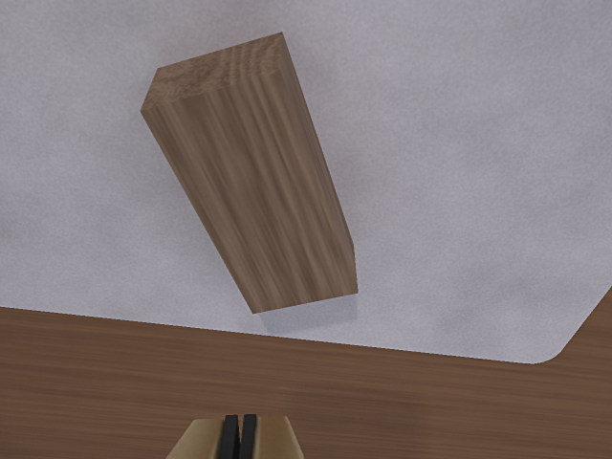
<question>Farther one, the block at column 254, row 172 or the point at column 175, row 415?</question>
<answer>the point at column 175, row 415</answer>
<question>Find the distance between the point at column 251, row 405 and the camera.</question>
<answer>21.6 cm</answer>
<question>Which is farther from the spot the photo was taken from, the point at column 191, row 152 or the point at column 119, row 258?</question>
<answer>the point at column 119, row 258</answer>
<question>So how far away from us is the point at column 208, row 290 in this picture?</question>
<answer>17.3 cm</answer>
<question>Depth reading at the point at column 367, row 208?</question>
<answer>15.2 cm</answer>
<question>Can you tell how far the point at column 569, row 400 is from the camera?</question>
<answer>21.4 cm</answer>
